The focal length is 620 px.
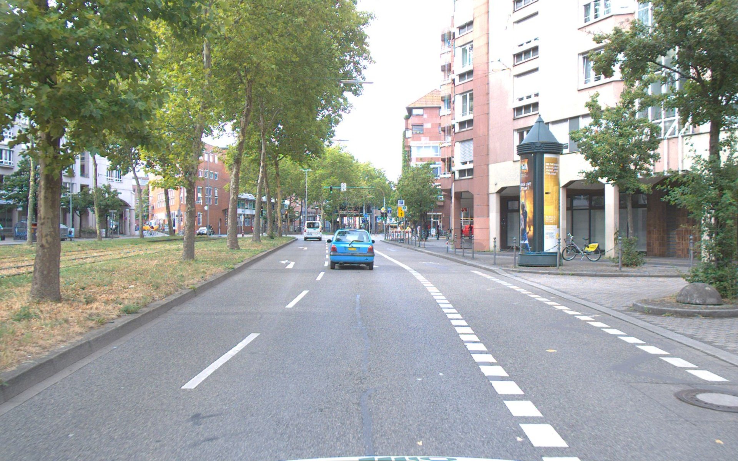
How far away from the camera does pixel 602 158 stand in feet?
72.0

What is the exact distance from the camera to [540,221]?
22.7 meters

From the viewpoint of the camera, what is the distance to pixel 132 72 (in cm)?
1102

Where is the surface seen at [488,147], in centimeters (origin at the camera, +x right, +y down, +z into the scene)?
(633, -421, 3463)

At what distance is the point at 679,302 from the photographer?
1163 centimetres

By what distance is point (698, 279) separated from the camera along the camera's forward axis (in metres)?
12.6

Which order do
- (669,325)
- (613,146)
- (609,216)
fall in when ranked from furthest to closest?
(609,216) → (613,146) → (669,325)

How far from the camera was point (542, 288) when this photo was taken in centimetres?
1624

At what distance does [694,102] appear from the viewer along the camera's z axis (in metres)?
12.5

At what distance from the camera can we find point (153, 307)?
10293 millimetres

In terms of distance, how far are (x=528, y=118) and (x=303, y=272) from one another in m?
16.7

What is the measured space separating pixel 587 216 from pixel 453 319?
2355cm

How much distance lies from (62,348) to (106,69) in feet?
16.0

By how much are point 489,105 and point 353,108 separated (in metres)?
12.2

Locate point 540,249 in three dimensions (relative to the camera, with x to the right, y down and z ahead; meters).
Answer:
(6.04, 0.79, 22.68)

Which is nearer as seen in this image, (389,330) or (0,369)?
(0,369)

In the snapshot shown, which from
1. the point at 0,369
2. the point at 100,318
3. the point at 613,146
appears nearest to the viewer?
the point at 0,369

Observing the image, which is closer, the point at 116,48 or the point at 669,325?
the point at 116,48

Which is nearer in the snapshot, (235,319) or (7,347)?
(7,347)

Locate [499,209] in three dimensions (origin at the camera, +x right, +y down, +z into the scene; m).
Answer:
(7.98, -1.07, 39.73)

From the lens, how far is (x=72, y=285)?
12.5 meters

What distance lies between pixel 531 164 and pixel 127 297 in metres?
16.0

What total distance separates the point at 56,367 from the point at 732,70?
41.2ft
